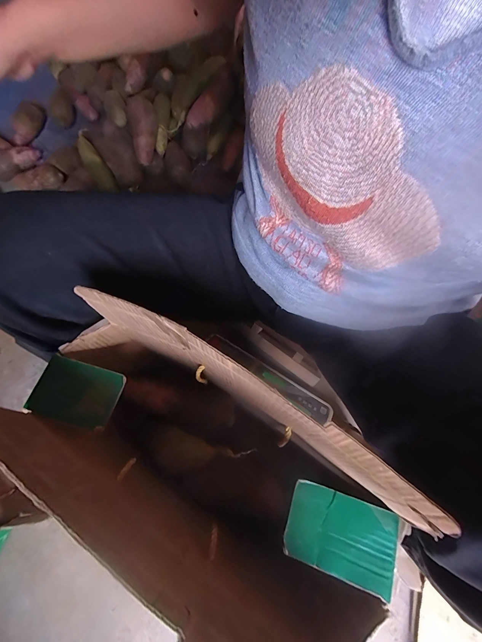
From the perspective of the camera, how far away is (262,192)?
262 mm

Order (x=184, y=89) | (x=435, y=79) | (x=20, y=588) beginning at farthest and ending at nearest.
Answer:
(x=184, y=89), (x=20, y=588), (x=435, y=79)

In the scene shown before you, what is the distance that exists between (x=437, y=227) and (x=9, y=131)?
132.0 cm

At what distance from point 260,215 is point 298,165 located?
66 mm

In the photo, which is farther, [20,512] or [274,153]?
[20,512]

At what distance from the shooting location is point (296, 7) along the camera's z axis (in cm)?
16.0

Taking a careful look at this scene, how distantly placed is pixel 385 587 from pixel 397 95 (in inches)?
13.91

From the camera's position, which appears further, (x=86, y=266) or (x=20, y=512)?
(x=20, y=512)

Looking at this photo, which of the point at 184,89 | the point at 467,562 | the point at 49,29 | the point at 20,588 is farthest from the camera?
the point at 184,89

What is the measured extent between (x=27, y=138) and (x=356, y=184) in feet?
4.410

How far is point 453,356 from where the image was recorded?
1.007 feet

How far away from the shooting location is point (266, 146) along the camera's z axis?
21.6 centimetres

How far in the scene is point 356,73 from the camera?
0.525ft

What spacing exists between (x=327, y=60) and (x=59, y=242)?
25.4 centimetres

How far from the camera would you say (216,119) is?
835 millimetres

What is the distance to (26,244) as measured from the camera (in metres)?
0.254

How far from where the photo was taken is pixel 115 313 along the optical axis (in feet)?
0.913

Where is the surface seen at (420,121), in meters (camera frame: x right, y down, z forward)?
(0.100, -0.111, 0.155)

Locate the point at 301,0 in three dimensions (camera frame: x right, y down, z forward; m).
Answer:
(0.034, -0.180, 0.156)

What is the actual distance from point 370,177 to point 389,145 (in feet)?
0.065

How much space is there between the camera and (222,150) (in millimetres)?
864

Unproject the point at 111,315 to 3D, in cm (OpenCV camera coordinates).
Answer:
(-13.6, -0.5, 29.3)
